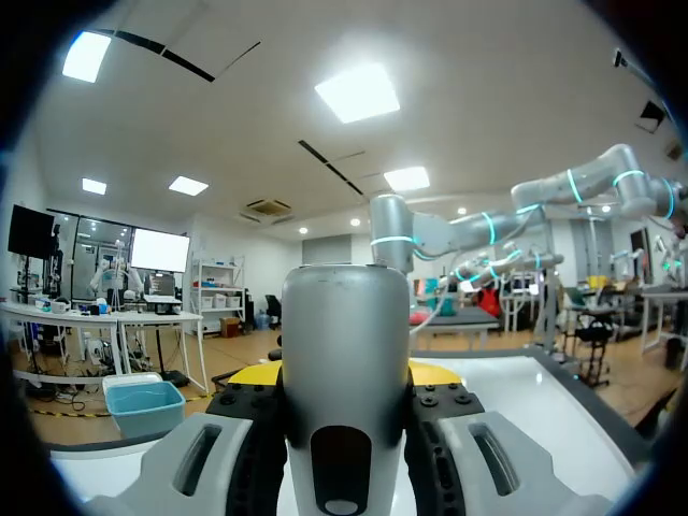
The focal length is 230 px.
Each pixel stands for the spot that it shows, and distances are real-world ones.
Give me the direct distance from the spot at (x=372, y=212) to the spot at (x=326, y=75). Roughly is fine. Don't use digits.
Six feet

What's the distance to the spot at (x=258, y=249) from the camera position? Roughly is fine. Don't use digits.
Eighteen feet

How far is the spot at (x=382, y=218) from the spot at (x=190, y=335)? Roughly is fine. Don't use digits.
Fifteen feet

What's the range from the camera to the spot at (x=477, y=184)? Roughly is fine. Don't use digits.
Ten feet

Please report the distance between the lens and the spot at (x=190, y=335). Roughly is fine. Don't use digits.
Eleven feet

